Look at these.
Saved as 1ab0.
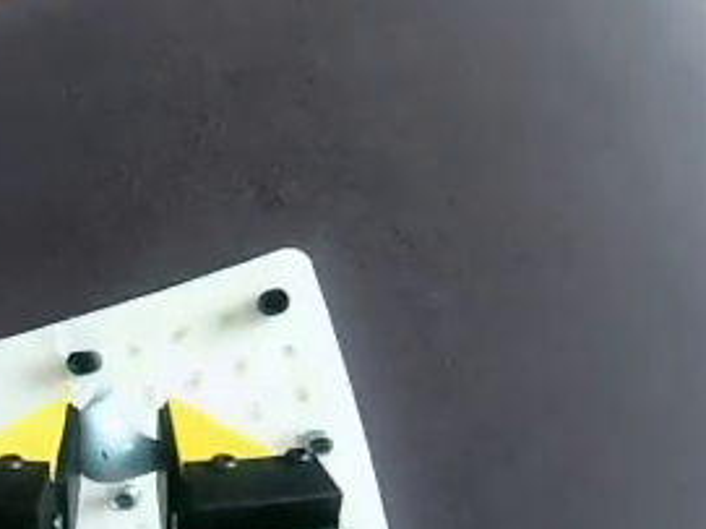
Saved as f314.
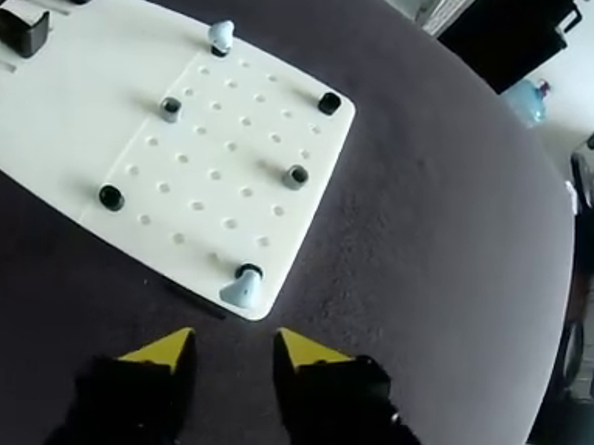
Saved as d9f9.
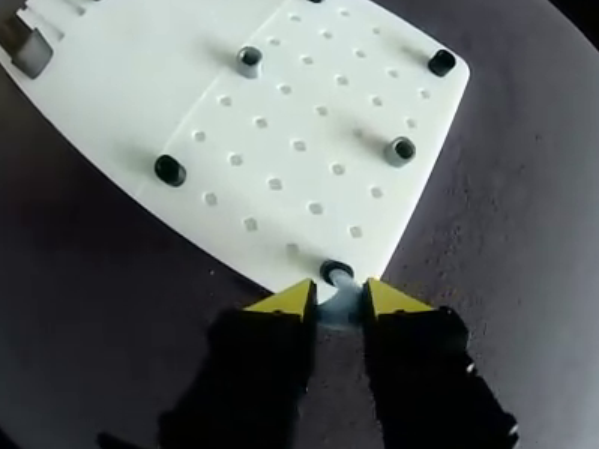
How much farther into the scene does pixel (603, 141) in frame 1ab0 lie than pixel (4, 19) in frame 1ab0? 5.3 centimeters
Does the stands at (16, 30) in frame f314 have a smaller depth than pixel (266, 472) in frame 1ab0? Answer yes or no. no
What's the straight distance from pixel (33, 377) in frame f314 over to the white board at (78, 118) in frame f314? 15.4 centimeters
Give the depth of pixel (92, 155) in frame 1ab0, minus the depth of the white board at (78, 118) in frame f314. 7.0 centimeters
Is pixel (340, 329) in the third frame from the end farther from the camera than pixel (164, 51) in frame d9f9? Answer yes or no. yes
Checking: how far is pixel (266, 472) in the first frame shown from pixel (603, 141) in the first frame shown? 25.9 centimeters
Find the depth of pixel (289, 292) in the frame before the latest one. 18.5 centimeters
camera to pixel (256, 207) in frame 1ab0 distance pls 23.4 centimeters
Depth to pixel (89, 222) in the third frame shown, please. 13.2 centimeters
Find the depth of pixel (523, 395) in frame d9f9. 14.9 centimeters
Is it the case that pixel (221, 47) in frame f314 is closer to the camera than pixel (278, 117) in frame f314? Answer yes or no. yes
